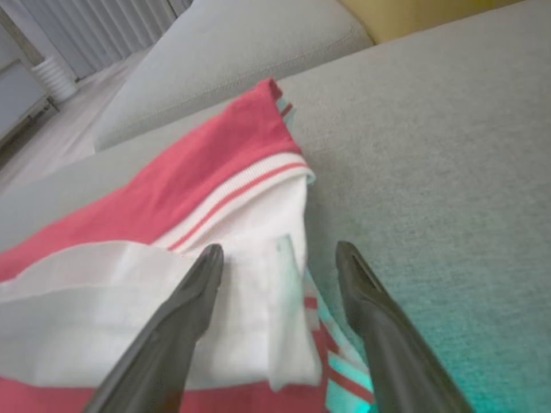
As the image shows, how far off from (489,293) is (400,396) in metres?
0.06

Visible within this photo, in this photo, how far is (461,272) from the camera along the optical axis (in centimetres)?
10.0

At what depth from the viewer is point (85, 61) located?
11.023ft

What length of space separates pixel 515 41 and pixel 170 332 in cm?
27.4

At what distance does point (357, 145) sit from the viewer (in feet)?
0.54

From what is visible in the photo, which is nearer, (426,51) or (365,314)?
(365,314)

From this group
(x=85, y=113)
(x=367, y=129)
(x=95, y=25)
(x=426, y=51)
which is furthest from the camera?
(x=95, y=25)

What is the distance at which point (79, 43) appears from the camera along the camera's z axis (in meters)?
3.24

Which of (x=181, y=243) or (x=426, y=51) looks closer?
(x=181, y=243)

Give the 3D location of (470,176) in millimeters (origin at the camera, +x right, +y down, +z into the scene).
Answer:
(87, -13, 126)

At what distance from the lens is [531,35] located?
19.6 cm

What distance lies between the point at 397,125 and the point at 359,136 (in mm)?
22

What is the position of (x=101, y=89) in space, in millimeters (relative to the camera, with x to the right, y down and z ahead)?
(-1579, -1062, 2629)

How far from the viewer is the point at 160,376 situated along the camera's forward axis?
0.06 m

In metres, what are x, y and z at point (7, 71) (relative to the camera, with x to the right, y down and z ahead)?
(-2.168, -1.097, 2.272)

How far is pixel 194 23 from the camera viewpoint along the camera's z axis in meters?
0.79

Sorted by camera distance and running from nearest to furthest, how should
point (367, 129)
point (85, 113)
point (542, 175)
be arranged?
point (542, 175), point (367, 129), point (85, 113)

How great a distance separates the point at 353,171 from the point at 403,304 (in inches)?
2.95

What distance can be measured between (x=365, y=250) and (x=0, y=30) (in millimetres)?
4035

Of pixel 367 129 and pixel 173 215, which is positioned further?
pixel 367 129

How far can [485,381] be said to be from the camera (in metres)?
0.08

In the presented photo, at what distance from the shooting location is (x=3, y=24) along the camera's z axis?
2533 mm

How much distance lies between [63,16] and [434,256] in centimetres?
427.7
